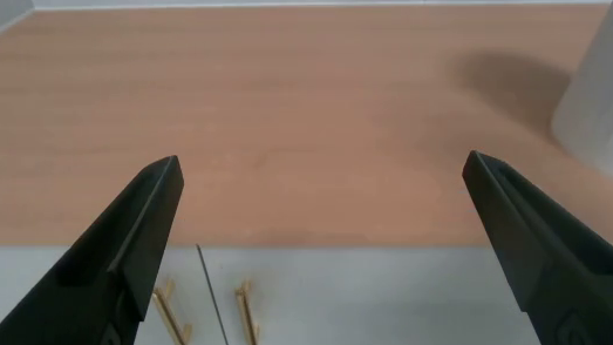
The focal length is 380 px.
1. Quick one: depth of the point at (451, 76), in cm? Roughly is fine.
Estimated at 51 centimetres.
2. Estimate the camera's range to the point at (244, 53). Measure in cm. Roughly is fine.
Close to 56 centimetres.
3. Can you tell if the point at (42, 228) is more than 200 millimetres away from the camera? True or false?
True.
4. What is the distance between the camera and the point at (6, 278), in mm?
321 millimetres or so.
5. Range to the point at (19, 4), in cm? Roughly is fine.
70 centimetres.
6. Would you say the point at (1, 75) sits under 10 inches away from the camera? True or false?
False.
